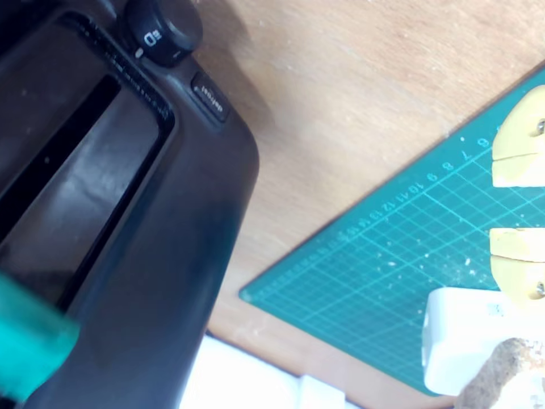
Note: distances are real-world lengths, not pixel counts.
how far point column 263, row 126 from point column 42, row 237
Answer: 0.203 m
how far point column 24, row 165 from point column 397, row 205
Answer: 0.276 m
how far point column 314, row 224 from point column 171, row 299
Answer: 0.224 m
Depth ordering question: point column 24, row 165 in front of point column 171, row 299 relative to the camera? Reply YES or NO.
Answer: YES
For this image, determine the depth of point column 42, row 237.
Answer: 0.154 m
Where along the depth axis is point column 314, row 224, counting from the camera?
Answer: 0.394 m
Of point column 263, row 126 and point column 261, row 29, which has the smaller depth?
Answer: point column 261, row 29
